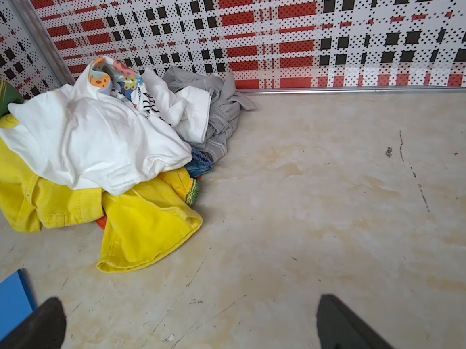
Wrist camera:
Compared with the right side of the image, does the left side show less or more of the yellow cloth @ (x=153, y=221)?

more

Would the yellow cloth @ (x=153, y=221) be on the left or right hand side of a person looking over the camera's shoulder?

left

